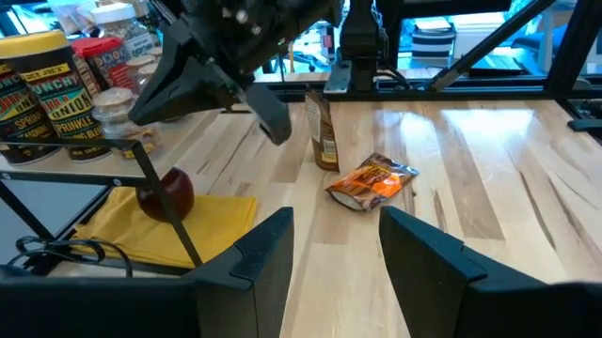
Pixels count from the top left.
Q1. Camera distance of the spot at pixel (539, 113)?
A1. Roughly 0.548 metres from the viewpoint.

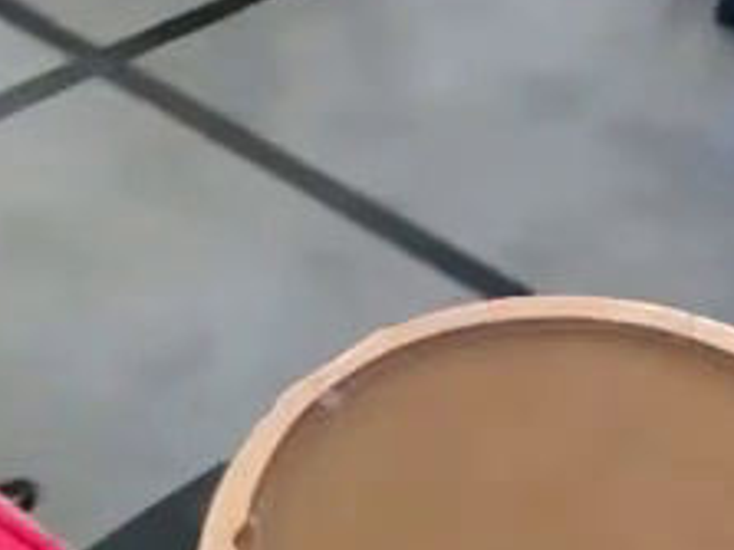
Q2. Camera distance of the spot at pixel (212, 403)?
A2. Roughly 1.505 metres from the viewpoint.

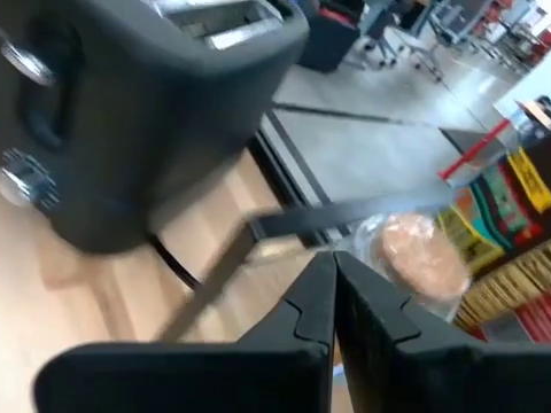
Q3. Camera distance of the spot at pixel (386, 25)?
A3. Roughly 3.155 metres from the viewpoint.

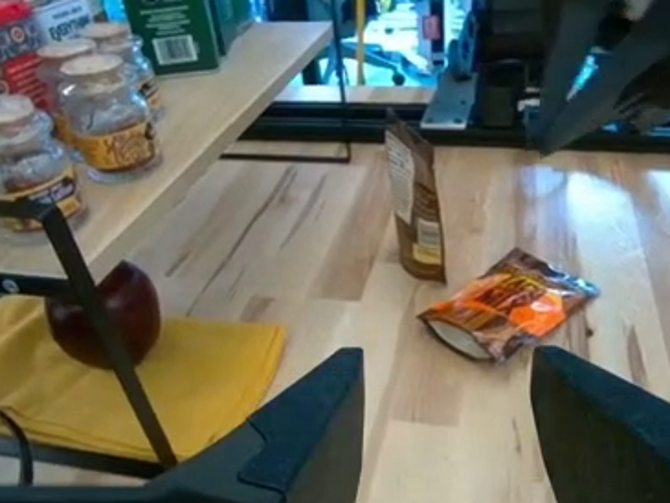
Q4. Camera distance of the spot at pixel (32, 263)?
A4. Roughly 0.272 metres from the viewpoint.

